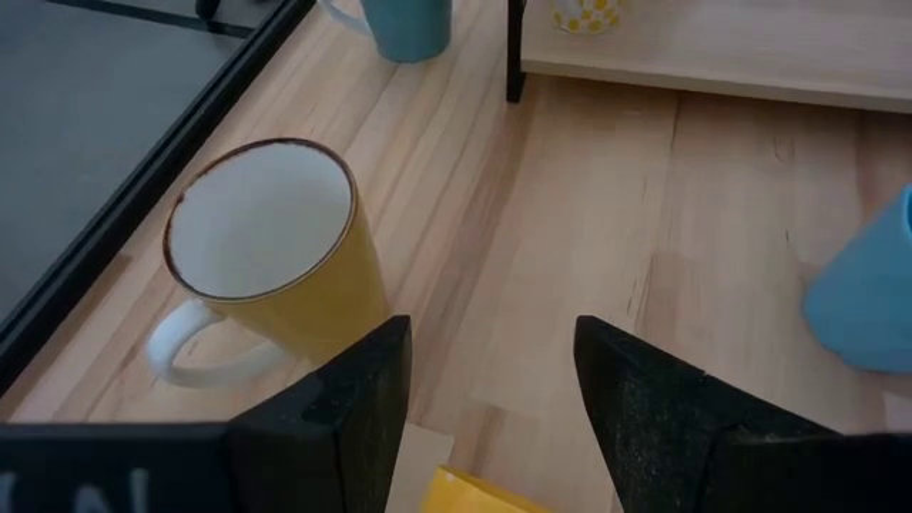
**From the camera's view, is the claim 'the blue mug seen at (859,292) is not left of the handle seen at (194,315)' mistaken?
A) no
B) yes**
A

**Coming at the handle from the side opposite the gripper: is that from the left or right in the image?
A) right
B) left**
B

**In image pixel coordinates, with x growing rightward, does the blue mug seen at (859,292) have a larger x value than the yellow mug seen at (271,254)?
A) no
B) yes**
B

